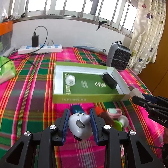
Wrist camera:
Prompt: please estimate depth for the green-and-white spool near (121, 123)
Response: 168 millimeters

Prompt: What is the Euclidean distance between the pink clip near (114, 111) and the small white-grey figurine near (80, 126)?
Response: 127 millimeters

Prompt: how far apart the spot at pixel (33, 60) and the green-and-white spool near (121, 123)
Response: 398 millimeters

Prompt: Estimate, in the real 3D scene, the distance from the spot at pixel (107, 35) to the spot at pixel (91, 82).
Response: 599 millimeters

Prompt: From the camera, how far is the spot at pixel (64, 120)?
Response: 87 millimeters

